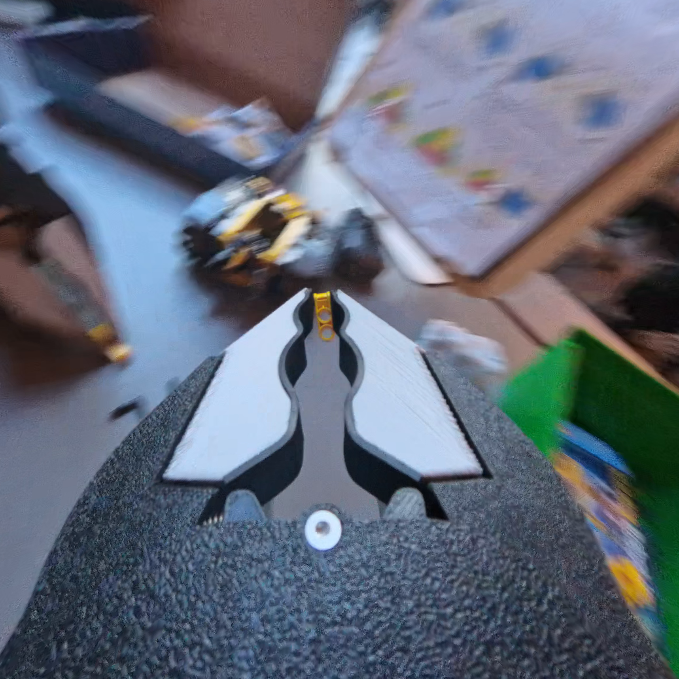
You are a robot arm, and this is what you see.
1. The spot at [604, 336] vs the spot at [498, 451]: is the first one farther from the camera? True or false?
True.
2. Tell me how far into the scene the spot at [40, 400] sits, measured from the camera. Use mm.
The camera is 227 mm from the spot at [40, 400].
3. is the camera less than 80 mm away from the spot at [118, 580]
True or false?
True.
